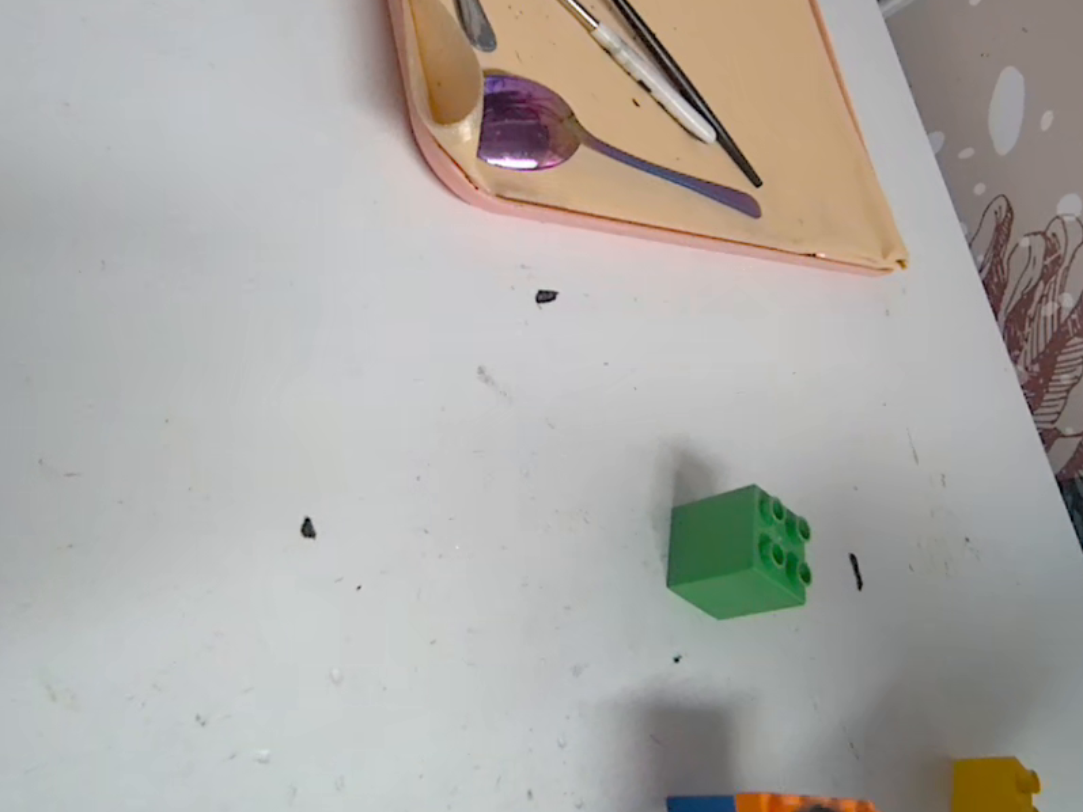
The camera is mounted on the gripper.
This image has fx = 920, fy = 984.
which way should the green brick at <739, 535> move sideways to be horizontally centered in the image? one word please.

left

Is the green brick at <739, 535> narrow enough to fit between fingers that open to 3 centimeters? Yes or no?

no

